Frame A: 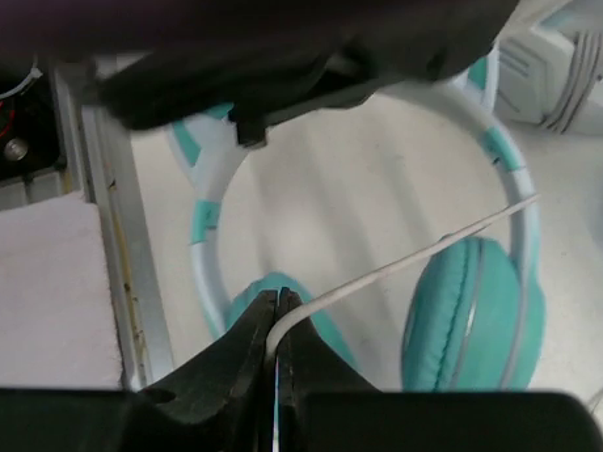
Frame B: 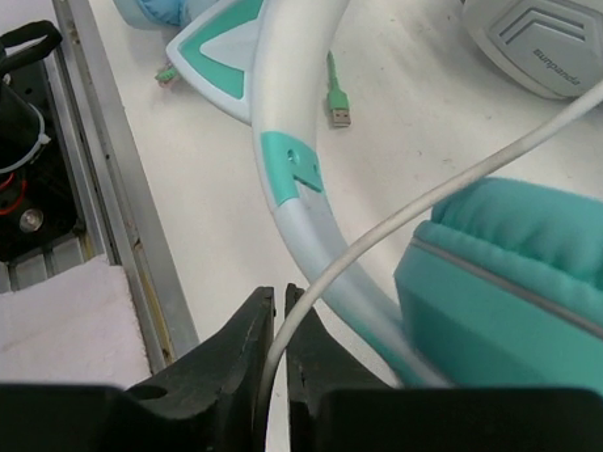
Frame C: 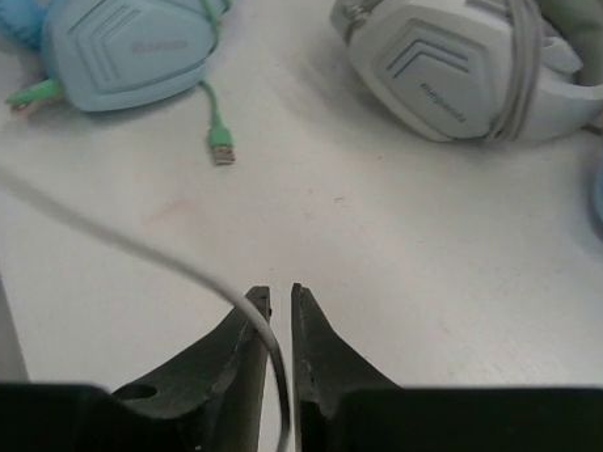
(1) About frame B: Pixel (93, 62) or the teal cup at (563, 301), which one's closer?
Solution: the teal cup at (563, 301)
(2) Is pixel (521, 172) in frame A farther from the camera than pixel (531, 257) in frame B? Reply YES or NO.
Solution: YES
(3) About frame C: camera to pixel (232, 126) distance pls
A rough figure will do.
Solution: 363 millimeters
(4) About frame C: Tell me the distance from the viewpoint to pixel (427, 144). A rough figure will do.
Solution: 357 millimeters
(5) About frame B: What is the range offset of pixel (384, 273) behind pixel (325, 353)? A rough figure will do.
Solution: 237 millimeters
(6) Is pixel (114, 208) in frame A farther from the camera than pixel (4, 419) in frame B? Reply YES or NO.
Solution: YES
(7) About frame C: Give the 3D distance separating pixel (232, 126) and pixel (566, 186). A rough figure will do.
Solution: 229 millimeters
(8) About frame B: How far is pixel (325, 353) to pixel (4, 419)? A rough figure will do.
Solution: 68 millimeters
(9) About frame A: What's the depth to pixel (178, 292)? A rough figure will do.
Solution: 380 millimeters
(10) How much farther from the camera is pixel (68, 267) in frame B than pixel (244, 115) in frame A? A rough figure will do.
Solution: 189 millimeters
